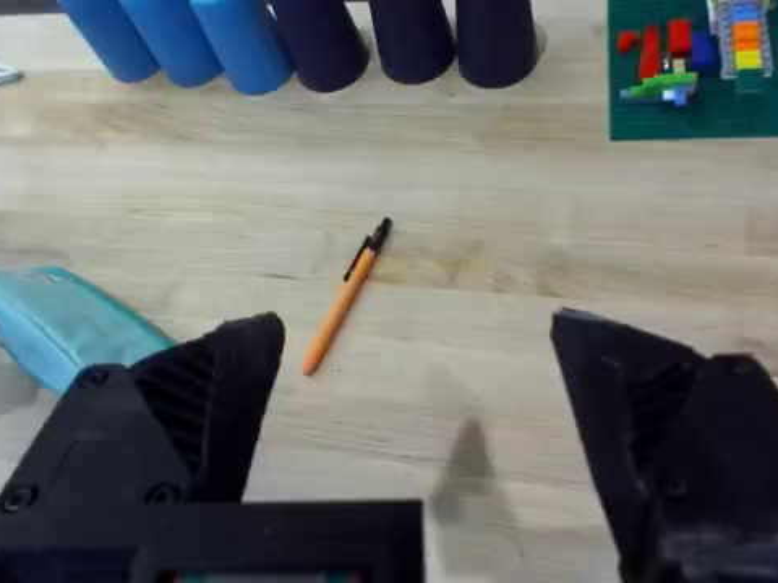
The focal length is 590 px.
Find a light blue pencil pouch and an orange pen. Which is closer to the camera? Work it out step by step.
Light blue pencil pouch: at (67, 326), depth: about 43.6 cm
Orange pen: at (368, 251), depth: about 48.8 cm
Comparison: 43.6 < 48.8
Answer: light blue pencil pouch
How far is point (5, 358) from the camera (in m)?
0.527
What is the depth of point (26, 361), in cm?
46.7
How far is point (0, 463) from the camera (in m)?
0.487
